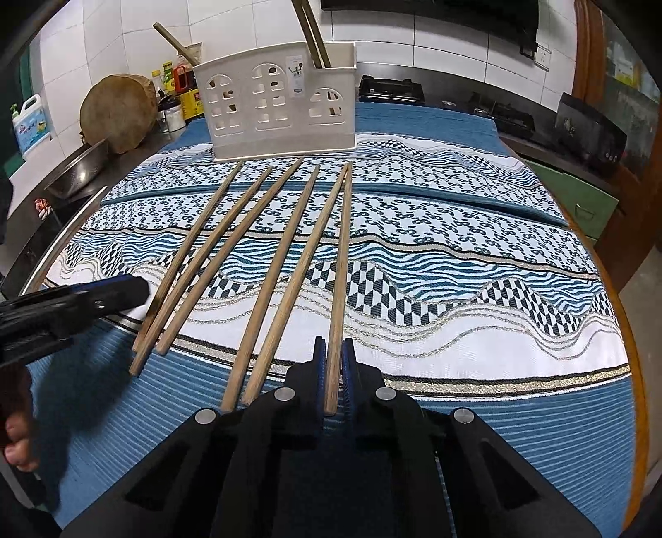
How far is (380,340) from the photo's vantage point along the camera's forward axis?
0.133m

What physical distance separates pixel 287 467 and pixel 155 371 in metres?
0.098

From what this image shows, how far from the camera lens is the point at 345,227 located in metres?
0.191

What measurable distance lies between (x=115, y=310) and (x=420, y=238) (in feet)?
0.698

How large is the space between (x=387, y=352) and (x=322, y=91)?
266mm

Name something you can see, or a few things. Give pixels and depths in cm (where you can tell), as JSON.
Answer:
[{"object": "white perforated utensil holder", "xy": [281, 108], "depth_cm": 23.8}, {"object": "metal colander", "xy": [79, 170]}, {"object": "dark stove", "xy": [391, 89], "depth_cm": 62.5}, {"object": "round wooden chopping block", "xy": [118, 114]}, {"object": "blue patterned cloth", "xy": [455, 265], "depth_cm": 16.3}]

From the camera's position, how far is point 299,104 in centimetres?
23.5

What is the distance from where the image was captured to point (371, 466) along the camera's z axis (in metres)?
0.094

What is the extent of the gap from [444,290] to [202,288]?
16.0 centimetres

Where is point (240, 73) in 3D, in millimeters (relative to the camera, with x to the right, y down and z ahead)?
(-100, -231, 199)

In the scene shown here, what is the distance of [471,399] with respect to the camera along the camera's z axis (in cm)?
10.7

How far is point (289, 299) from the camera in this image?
0.497ft

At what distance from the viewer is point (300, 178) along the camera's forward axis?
0.786 feet

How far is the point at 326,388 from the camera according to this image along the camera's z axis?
0.389 feet

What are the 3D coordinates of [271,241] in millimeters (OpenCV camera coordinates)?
(-44, -30, 186)

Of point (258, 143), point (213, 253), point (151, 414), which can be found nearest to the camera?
point (151, 414)

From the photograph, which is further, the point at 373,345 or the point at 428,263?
the point at 428,263
